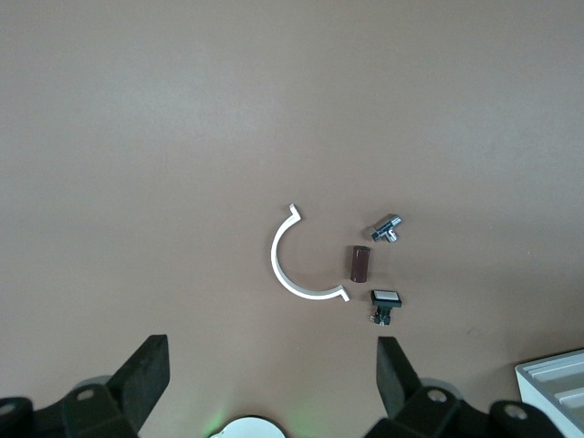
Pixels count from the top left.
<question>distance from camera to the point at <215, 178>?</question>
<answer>626 mm</answer>
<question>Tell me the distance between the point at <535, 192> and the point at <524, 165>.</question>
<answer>53 mm</answer>
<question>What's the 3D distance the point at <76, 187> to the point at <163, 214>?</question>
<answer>168 mm</answer>
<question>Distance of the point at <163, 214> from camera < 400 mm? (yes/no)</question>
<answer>no</answer>
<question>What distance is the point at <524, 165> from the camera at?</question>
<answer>599 mm</answer>
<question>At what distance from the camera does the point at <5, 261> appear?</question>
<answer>674 mm</answer>
